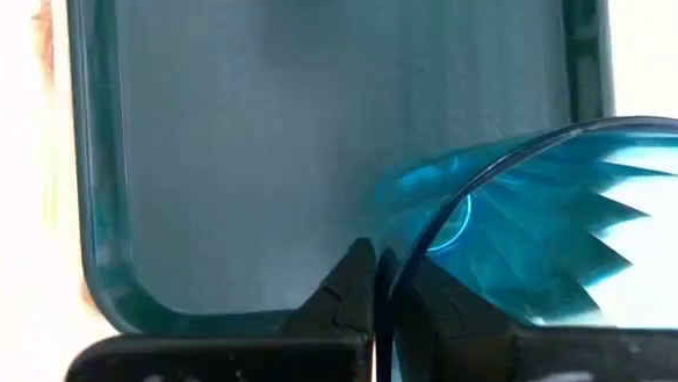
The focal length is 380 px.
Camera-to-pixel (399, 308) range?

3.2 inches.

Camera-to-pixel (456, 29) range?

10.2 inches.

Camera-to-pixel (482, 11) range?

10.3 inches.

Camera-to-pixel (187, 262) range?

10.3 inches.

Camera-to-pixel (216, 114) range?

10.2 inches.

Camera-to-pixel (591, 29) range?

10.2 inches.

